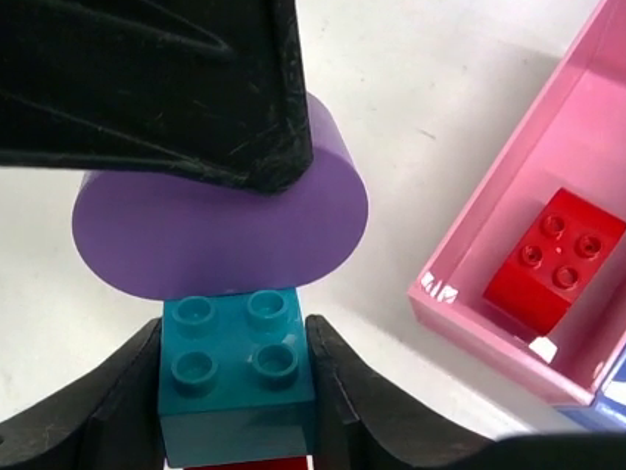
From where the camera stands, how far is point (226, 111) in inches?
3.72

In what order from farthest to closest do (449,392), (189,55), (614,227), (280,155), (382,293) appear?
(382,293), (449,392), (614,227), (280,155), (189,55)

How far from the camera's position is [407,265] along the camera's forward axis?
31.0 centimetres

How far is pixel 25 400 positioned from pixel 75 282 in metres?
0.076

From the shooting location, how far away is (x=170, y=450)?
0.386 feet

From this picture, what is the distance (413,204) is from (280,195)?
20.9 cm

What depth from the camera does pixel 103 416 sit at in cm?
8.1

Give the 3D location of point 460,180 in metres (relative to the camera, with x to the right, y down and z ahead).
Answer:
(0.078, -0.029, 0.318)

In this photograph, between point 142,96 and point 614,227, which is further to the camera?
point 614,227

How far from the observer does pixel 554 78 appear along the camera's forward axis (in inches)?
9.76

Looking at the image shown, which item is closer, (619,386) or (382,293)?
(619,386)

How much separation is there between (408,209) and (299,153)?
0.712 feet

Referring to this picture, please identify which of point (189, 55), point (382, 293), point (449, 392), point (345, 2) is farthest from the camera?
point (345, 2)

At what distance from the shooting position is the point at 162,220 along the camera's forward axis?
0.115 meters

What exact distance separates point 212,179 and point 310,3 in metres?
0.299

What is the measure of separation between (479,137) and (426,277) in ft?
0.383

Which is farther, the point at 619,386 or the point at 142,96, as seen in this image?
the point at 619,386

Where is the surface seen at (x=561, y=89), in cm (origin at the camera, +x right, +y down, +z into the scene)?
(11.5, -6.7, 28.1)

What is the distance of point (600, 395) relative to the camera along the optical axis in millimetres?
208

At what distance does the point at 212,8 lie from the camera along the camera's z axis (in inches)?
3.18

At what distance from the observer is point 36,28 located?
0.072 m

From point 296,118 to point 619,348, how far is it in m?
0.170

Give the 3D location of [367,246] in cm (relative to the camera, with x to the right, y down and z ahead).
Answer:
(2.9, 0.7, 31.7)
